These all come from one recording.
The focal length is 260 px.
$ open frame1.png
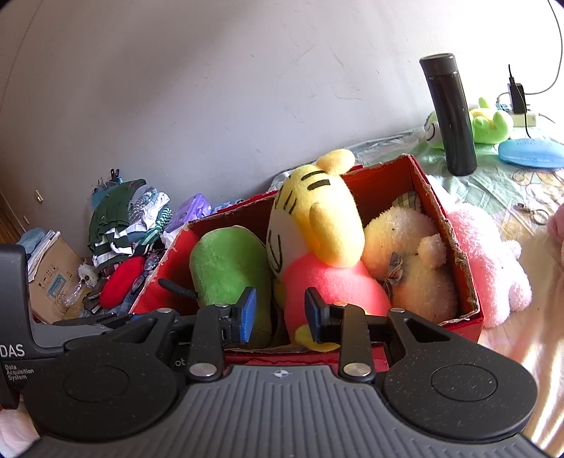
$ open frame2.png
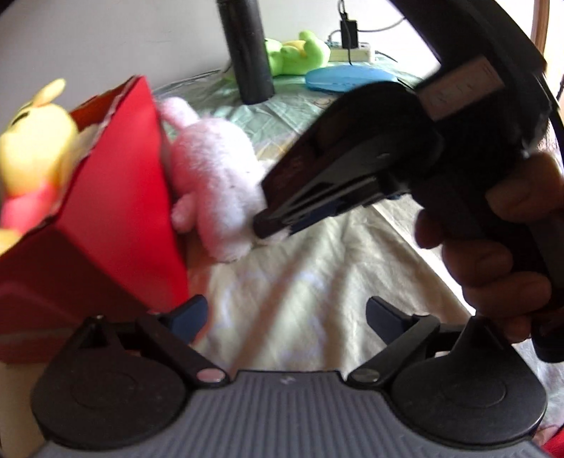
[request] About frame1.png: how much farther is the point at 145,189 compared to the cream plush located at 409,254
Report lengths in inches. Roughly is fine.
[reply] 21 inches
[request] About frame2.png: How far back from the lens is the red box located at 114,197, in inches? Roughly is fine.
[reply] 4 inches
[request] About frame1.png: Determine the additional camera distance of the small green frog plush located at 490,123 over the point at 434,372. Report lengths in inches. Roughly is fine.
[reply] 11 inches
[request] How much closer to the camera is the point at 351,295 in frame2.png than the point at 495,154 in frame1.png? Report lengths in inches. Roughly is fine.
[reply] 7 inches
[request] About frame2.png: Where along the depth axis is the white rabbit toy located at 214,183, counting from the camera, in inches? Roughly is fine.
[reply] 7 inches
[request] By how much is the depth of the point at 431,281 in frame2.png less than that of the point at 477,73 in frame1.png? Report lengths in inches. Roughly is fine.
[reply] 10 inches
